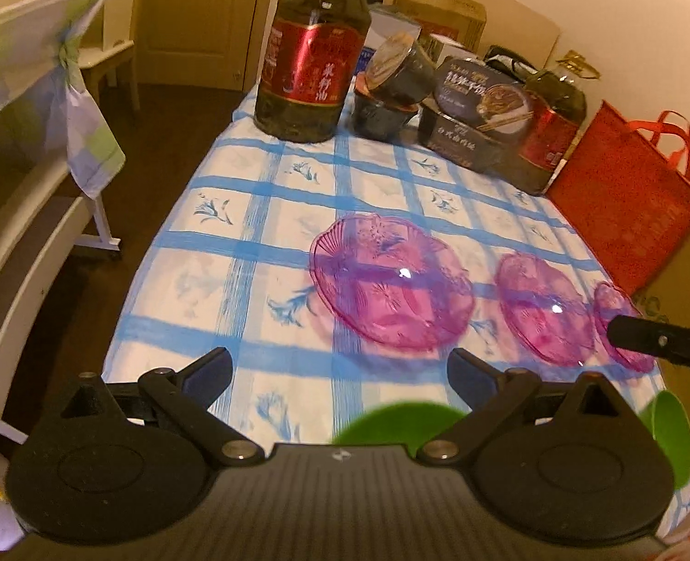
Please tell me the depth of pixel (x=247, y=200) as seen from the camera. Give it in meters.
0.413 m
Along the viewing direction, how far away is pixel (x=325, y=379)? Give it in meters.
0.292 m
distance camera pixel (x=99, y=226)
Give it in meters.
0.726 m
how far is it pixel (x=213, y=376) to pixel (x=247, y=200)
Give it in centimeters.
33.7 cm
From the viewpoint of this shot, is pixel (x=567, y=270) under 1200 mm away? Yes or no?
Yes
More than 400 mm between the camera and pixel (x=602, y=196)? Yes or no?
Yes
